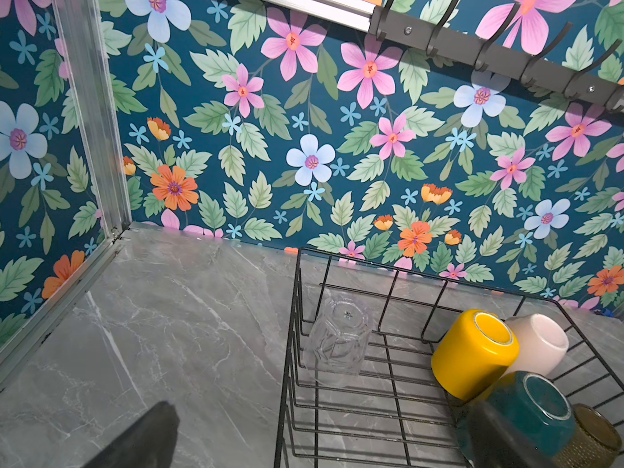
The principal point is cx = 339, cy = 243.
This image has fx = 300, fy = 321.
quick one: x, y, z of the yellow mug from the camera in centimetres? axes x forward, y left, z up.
37.3, -19.4, -12.1
